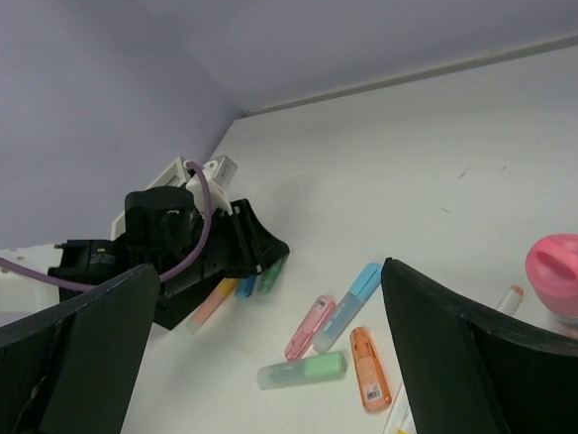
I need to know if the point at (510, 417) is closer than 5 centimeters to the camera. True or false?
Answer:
False
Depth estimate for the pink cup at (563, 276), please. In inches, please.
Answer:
8.7 inches.
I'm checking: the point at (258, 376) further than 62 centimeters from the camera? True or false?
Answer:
False
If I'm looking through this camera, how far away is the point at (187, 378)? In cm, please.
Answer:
It's 55.3 centimeters away.
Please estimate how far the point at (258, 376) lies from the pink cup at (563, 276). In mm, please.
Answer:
Just about 349 millimeters.
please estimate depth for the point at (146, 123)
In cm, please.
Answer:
86.7 centimeters, roughly.
